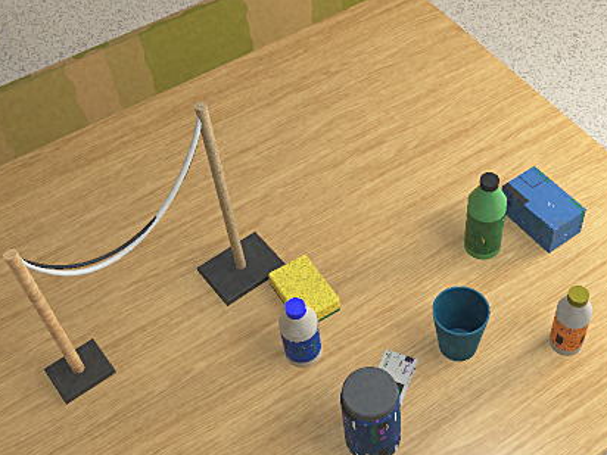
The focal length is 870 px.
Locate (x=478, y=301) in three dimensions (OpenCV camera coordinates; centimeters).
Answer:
(26.3, 11.1, 130.3)

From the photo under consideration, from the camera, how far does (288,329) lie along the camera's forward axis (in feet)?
4.223

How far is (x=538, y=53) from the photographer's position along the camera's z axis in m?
2.723

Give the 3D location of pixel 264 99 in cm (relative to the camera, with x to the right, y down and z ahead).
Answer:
(-7.7, -25.5, 173.7)

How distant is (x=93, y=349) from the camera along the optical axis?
1.398 m

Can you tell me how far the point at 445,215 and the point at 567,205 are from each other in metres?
0.211

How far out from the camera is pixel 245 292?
56.92 inches

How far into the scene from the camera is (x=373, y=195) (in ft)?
5.116

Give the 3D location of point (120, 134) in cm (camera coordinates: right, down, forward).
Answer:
(-35.5, -18.0, 171.2)

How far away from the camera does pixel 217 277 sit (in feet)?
4.795

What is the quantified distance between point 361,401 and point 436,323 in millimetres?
188

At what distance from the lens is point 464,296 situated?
1314mm

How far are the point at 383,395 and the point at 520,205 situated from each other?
0.466m

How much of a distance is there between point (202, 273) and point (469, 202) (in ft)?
1.499

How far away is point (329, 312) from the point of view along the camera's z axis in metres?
1.403

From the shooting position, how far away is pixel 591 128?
2505 mm
